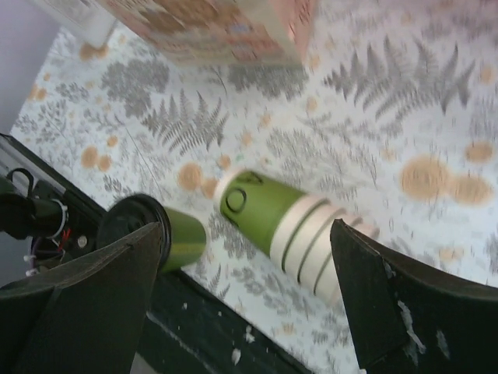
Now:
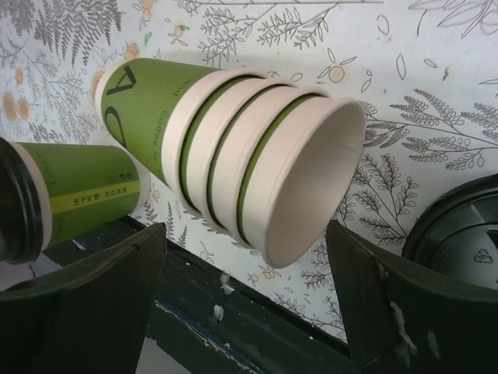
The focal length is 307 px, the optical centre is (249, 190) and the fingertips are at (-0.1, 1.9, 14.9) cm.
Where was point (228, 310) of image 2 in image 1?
[244, 356]
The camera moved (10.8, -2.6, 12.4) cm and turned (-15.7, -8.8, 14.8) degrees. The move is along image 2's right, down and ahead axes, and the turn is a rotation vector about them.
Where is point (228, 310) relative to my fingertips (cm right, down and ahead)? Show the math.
In image 1: (244, 356)
Lens distortion: small
With the camera's turn undone = (244, 356) rotated by (15.7, 8.8, -14.8) degrees = (318, 252)
Disparity in x = 318 - 228 = 90 px
Pixels from centre = 318 - 249 = 69 px
Depth = (focal length * move right - pixels from centre * move ahead) / disparity = (307 * 10.8 - 69 * 12.4) / 90 = (3315.6 - 855.6) / 90 = 2460 / 90 = 27.3 cm
Right of the camera = (x - centre x) * depth / focal length = (228 - 249) * 27.3 / 307 = -1.9 cm
Down from the camera = (y - centre y) * depth / focal length = (310 - 190) * 27.3 / 307 = 10.7 cm
Offset = (right, down, depth) - fingertips = (-1.9, 10.7, 27.3) - (-0.1, 1.9, 14.9) = (-1.8, 8.8, 12.4) cm
Between the fingers? no
